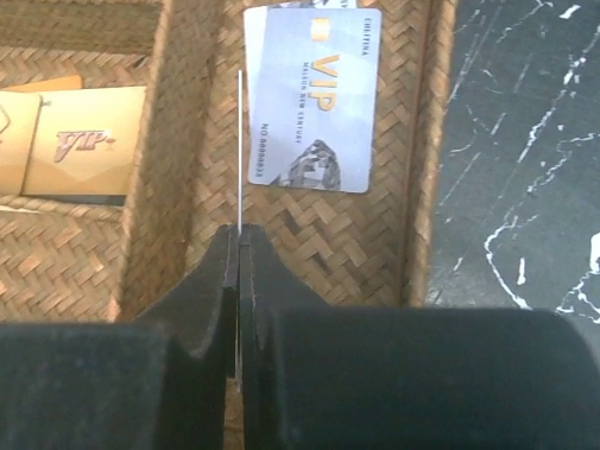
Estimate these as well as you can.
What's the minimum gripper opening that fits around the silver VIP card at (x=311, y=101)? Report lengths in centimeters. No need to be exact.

Somewhere near 6cm.

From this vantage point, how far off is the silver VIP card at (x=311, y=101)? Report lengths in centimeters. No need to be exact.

Depth: 24cm.

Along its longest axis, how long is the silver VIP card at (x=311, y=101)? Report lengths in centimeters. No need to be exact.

9cm, roughly.

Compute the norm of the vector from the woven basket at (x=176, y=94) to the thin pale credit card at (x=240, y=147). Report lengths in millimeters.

Roughly 43mm.

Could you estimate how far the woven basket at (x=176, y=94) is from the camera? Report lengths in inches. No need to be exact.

Maybe 8in.

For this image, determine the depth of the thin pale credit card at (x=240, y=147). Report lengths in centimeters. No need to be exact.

It's about 24cm away.

